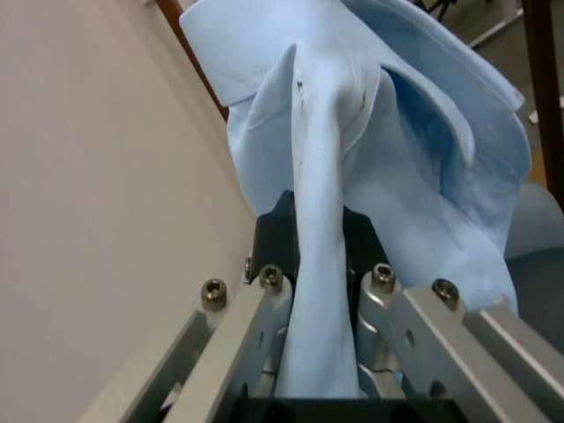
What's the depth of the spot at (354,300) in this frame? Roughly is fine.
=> 0.10 metres.
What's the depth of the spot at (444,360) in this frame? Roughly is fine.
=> 0.07 metres.
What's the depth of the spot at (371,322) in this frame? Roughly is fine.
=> 0.09 metres.
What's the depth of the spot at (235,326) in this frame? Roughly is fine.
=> 0.07 metres.
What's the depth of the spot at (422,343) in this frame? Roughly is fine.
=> 0.07 metres.
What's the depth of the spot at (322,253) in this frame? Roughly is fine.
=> 0.10 metres.
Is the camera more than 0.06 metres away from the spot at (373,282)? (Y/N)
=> Y.
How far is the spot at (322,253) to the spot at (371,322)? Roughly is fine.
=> 0.02 metres.
